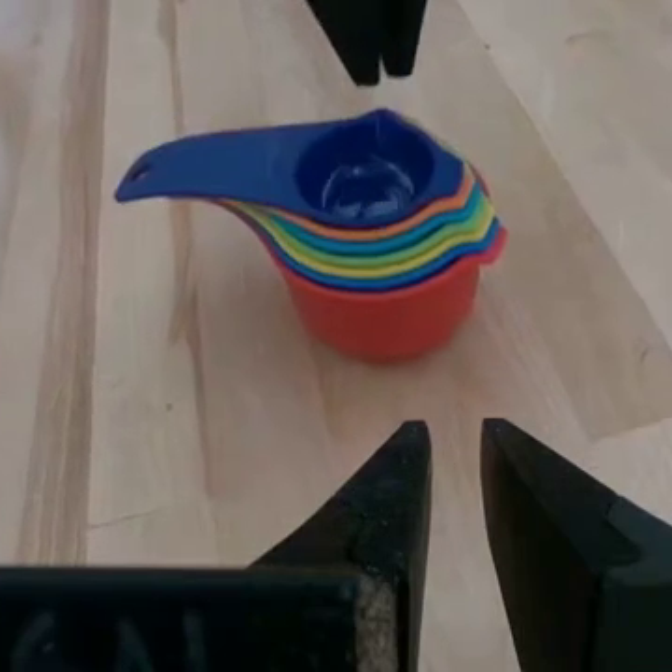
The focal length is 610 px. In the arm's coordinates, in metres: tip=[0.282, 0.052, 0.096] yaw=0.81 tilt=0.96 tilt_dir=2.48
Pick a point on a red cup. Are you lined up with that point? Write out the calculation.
Red cup: at (383, 327)
Going straight down, the gripper lands at: (470, 583)
Offset right in the image ≈ -0.025 m
Offset up in the image ≈ 0.080 m
Image right, in the arm's axes = (cos(yaw), sin(yaw)) = (cos(0.81), sin(0.81)) = (0.689, 0.724)
Image up, in the arm's axes = (-sin(yaw), cos(yaw)) = (-0.724, 0.689)
Move = offset right × image right + offset up × image up = -0.025 × (0.689, 0.724) + 0.080 × (-0.724, 0.689) = (-0.075, 0.037) m
Goal = tip + move = (0.282, 0.052) + (-0.075, 0.037) = (0.207, 0.089) m
Distance to move = √((-0.075)² + 0.037²) = 0.084 m
Lined up (within 0.02 m)? 0.084 ≥ 0.02, so no
